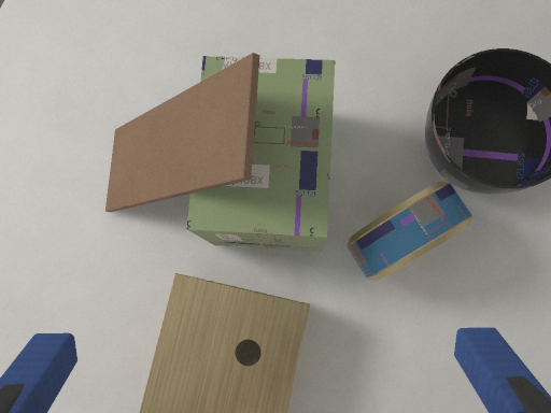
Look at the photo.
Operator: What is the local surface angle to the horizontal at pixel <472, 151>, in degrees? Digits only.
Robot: 0
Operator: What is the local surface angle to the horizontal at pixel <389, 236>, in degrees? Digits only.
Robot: 29
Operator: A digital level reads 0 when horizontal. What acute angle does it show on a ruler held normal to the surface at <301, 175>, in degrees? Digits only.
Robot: 90
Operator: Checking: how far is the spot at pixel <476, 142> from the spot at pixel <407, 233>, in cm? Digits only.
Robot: 13.4
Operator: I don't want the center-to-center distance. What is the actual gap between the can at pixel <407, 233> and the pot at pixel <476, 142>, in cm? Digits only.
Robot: 1.1
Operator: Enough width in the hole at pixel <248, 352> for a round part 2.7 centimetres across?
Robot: no
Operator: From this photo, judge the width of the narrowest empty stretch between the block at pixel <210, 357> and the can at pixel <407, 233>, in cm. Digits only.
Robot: 4.4
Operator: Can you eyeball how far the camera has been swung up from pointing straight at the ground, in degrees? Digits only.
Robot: 11
